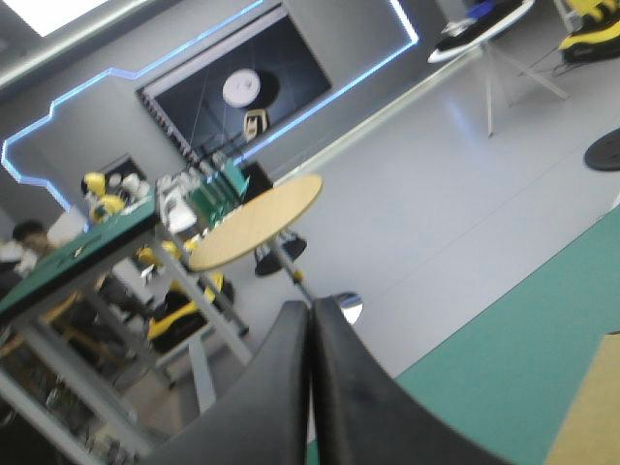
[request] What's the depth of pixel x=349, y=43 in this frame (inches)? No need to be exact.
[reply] 166 inches from the camera.
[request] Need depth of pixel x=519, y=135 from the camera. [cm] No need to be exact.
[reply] 262 centimeters from the camera.
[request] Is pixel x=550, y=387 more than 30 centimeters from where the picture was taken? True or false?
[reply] true
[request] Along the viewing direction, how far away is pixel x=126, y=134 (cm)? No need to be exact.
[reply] The depth is 387 centimeters.
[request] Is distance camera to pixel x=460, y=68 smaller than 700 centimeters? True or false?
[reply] true
